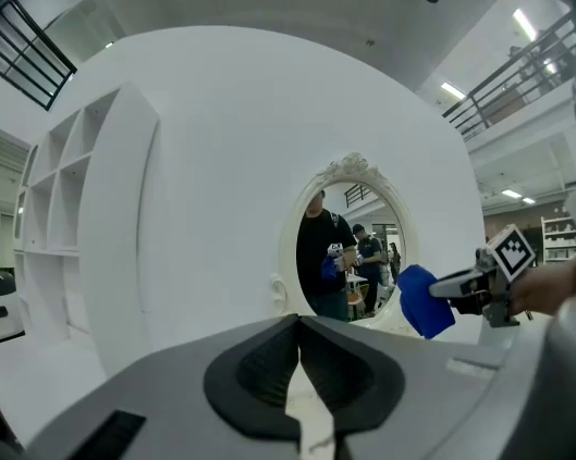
(1) Please report the distance between the lens and the cloth at pixel 421,299.
Solution: 234 millimetres
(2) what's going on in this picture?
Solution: a gripper's wide-angle camera faces a white wall with a mirror on it, while a hand-held gripper on the right holds something blue up near the mirror.
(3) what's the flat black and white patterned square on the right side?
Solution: it's a printed square marker, like a fiducial tag, attached to the hand-held gripper.
